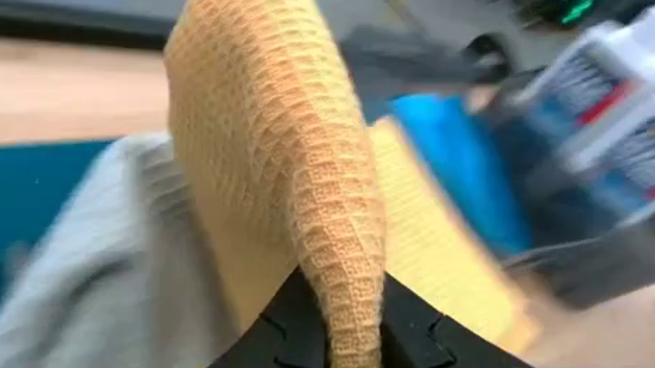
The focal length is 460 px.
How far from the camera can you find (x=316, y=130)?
8.9 cm

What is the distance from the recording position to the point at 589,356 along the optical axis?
0.360m

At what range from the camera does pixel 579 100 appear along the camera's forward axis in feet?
1.226

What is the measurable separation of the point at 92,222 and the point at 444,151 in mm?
238

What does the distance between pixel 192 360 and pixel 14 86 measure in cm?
21.7

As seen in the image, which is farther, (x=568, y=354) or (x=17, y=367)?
(x=568, y=354)

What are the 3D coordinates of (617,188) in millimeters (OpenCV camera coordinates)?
(213, 3, 353)

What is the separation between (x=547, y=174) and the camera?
0.374 m

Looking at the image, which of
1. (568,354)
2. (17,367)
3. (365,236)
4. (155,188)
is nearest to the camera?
(365,236)

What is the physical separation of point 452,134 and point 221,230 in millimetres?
230

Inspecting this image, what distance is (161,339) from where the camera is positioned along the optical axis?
13.2 centimetres

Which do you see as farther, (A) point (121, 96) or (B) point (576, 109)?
(B) point (576, 109)

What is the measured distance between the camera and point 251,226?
0.393 feet

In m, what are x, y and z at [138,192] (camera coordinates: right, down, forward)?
(-0.064, 0.003, 0.149)

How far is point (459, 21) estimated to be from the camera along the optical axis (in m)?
3.231

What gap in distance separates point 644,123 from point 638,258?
0.093 m

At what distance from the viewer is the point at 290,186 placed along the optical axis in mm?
92

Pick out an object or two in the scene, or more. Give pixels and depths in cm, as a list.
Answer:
- pale grey cloth (104, 260): 13.2 cm
